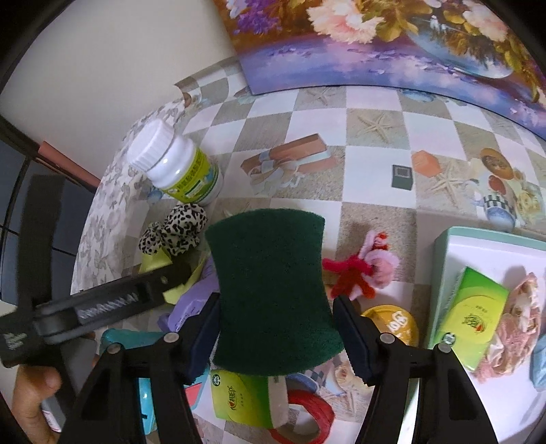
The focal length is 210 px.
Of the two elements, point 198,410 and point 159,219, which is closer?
point 198,410

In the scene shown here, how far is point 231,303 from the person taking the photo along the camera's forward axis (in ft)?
0.337

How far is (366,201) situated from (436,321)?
109mm

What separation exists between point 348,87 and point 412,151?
4.99 inches

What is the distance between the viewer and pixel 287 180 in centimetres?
19.5

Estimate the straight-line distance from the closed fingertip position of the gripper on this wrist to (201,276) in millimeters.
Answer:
79

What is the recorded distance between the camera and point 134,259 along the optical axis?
25.1 cm

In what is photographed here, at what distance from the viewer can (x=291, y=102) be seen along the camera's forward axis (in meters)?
0.229

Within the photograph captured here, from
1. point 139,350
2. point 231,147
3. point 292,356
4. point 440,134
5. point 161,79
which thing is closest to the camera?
point 139,350

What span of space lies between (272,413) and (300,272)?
10.0 cm

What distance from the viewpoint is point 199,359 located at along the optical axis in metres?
0.072

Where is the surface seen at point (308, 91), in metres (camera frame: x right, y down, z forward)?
(0.042, -0.199, 0.226)

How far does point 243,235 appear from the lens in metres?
0.112

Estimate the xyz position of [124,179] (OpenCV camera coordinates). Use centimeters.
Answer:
(-31.9, -12.9, 34.1)

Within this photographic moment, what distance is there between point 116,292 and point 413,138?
26.7 centimetres

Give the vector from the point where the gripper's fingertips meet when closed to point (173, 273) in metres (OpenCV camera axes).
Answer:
(-0.076, -0.013, 0.009)

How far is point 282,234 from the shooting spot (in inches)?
4.48

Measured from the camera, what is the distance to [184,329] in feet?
0.265

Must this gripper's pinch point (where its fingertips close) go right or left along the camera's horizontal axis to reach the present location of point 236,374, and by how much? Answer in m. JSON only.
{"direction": "left", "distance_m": 0.031}

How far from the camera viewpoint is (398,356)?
6.1 cm

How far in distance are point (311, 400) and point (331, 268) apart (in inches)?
4.12

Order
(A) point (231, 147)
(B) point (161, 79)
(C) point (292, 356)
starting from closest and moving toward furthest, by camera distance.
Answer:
1. (C) point (292, 356)
2. (A) point (231, 147)
3. (B) point (161, 79)

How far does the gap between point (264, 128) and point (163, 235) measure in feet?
0.551

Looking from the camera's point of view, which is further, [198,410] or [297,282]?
[198,410]

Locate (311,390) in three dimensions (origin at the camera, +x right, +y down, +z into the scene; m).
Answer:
(0.028, 0.119, 0.135)

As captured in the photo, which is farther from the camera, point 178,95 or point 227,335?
point 178,95

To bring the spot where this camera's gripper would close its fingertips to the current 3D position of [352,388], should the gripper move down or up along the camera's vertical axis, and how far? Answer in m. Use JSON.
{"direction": "down", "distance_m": 0.077}
